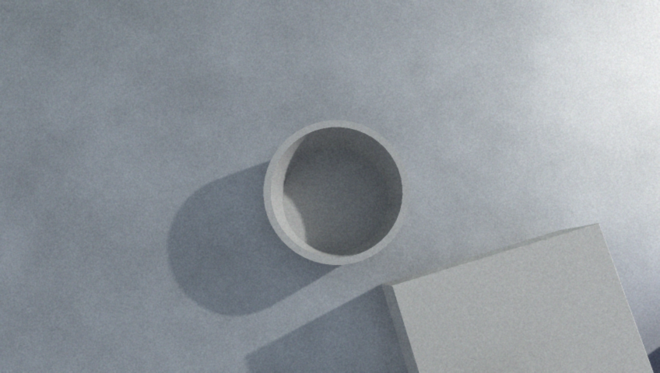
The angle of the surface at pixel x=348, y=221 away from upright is 90°.
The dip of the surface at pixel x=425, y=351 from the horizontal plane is 0°.
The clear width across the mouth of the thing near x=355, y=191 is 7 cm.
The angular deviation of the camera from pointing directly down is 8°.
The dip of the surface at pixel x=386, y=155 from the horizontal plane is 84°.
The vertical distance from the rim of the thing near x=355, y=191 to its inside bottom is 3 cm.
